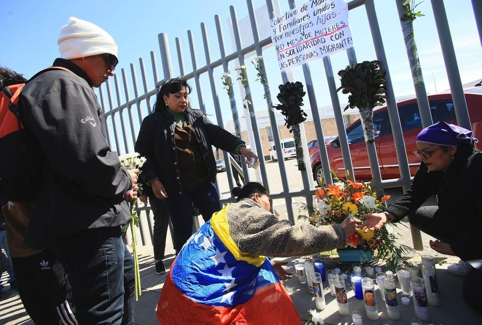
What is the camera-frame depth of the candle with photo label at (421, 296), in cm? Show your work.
Edges: (416, 277), (423, 321)
True size parallel to the image plane ≈ 27.0 cm
Apparent size = sqrt((423 - 416)^2 + (321 - 277)^2) = 45 px
Focal length ≈ 310 px
Distance = focal length * true size / apparent size = 310 * 27.0 / 45 = 186.0 cm
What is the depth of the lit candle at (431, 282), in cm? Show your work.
Edges: (427, 264), (434, 306)
True size parallel to the image plane ≈ 27.5 cm
Apparent size = sqrt((434 - 427)^2 + (306 - 264)^2) = 43 px
Distance = focal length * true size / apparent size = 310 * 27.5 / 43 = 198.3 cm
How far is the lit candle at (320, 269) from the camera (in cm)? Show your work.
Edges: (318, 259), (322, 282)
True size parallel to the image plane ≈ 18.4 cm
Apparent size = sqrt((322 - 318)^2 + (282 - 259)^2) = 23 px
Distance = focal length * true size / apparent size = 310 * 18.4 / 23 = 248.0 cm
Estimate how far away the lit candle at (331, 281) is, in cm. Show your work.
Edges: (333, 270), (332, 295)
True size parallel to the image plane ≈ 19.1 cm
Apparent size = sqrt((333 - 332)^2 + (295 - 270)^2) = 25 px
Distance = focal length * true size / apparent size = 310 * 19.1 / 25 = 236.8 cm
